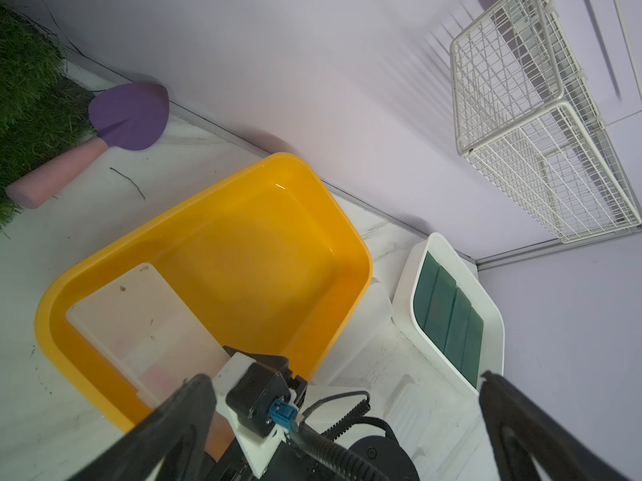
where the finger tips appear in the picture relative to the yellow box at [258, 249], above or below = below
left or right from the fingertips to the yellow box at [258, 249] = left
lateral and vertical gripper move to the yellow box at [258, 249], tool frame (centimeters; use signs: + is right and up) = (-15, -12)
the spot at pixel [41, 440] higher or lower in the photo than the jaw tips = lower
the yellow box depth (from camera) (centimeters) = 42
